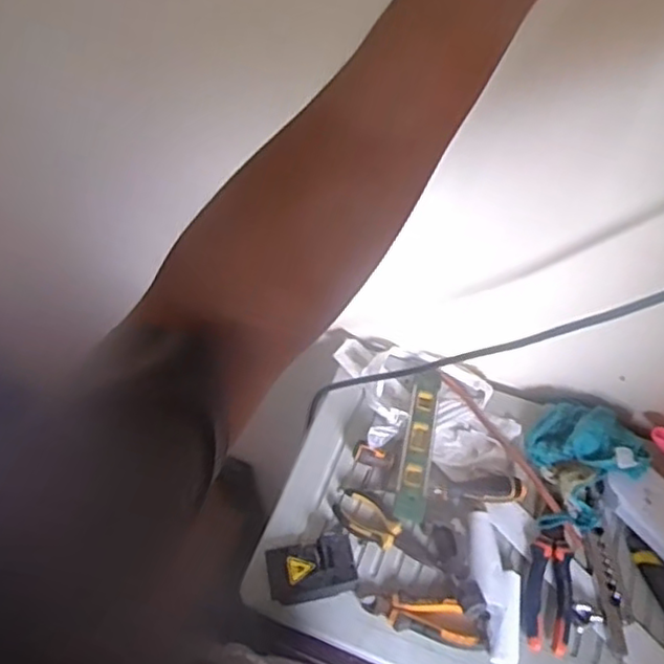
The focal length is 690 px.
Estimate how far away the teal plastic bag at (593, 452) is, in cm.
89.0
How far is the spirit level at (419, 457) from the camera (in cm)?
92.3
